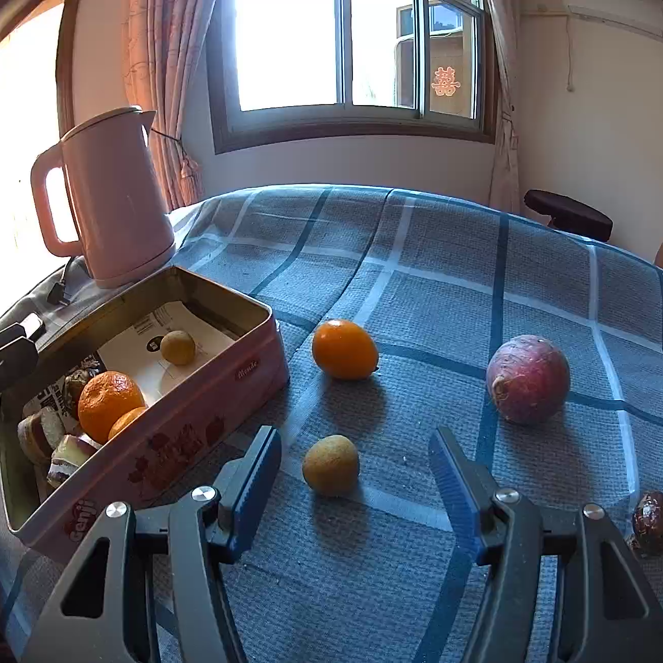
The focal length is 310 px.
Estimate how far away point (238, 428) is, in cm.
16.9
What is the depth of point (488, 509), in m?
0.07
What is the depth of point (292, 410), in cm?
17.7
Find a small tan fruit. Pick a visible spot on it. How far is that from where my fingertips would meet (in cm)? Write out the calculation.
Where the fingertips would meet: pixel (355, 437), depth ≈ 12.9 cm
Small tan fruit: pixel (330, 464), depth ≈ 13.1 cm
Ahead = object depth - fingertip depth = 13.1 - 12.9 = 0.2 cm
Right of the fingertips ≈ -1.1 cm
Down from the fingertips ≈ 1.3 cm
Distance = sqrt(ahead^2 + right^2 + down^2) = sqrt(0.2^2 + (-1.1)^2 + 1.3^2) = 1.7 cm
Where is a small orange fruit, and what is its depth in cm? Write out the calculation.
Location: (345, 349)
Opposite edges: (311, 349), (377, 349)
Apparent size = 377 - 311 = 66 px
Actual size ≈ 4.0 cm
Distance from the camera = focal length * actual size / apparent size = 310 * 4.0 / 66 = 18.8 cm
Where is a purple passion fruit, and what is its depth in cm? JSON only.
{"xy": [528, 380], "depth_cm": 14.3}
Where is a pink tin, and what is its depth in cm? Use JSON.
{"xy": [197, 408], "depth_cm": 14.1}
